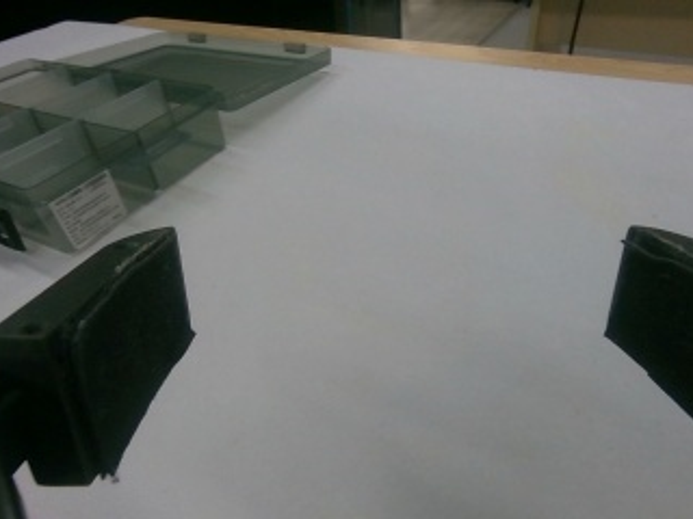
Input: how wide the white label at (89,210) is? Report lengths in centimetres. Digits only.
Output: 3.3
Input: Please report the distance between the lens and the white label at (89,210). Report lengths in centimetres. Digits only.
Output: 24.0
